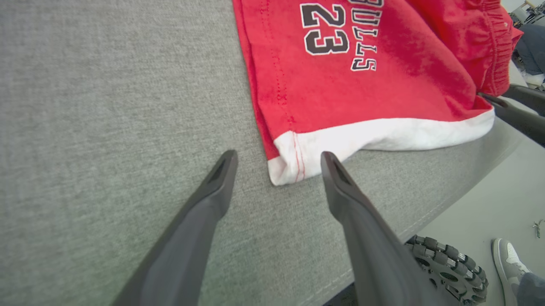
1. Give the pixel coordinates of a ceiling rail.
The camera can't see the ceiling rail from here.
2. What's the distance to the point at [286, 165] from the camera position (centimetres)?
10.7cm
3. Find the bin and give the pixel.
I don't see the bin anywhere in the frame.
